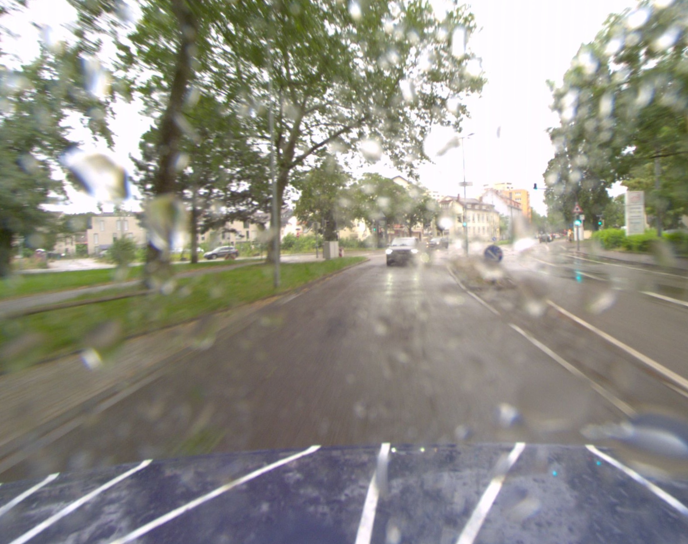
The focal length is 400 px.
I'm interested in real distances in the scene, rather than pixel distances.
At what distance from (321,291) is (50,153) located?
87.1 feet

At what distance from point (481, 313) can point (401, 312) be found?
5.75 feet

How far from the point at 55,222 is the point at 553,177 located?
7059 centimetres

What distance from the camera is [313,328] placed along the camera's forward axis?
7.78 metres

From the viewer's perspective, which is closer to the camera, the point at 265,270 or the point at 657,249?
the point at 265,270

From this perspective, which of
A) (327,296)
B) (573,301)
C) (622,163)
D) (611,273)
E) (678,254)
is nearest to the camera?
(573,301)

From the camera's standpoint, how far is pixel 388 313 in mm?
9114

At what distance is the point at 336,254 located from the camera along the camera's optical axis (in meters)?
26.8

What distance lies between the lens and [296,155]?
22028mm

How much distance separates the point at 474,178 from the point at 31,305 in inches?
964

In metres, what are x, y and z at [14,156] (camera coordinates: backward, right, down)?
(-27.02, -20.42, -7.30)

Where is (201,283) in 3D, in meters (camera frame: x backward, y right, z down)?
(-14.99, -4.98, 0.38)

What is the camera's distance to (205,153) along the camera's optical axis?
2055 cm

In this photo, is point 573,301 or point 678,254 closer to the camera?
point 573,301

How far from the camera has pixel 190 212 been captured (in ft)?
96.7

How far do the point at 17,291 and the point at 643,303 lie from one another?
63.4 ft

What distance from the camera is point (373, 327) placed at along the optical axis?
783cm

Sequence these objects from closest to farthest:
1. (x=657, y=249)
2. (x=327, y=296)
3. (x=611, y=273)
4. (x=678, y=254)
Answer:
(x=327, y=296), (x=611, y=273), (x=678, y=254), (x=657, y=249)

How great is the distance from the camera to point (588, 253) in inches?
1100

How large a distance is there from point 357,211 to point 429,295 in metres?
48.9

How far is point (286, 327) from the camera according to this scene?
8063 millimetres

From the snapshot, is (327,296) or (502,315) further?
(327,296)

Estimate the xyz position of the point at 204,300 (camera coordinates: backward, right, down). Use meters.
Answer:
(-10.66, -3.44, 0.70)
